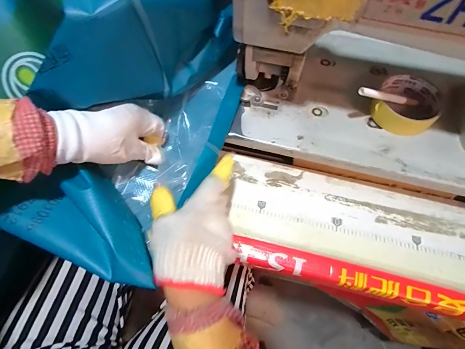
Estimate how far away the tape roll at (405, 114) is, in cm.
35.9
